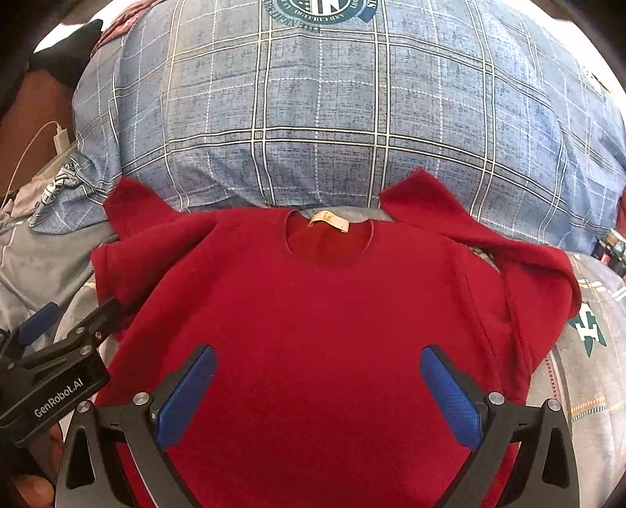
What is the distance between the camera and the spot at x=162, y=126? [centimeters] -> 27.5
What is the distance between the camera and the spot at x=346, y=463? [centimeters] -> 10.5
What is the distance between the camera and the spot at x=429, y=291? [centimeters] -> 19.4
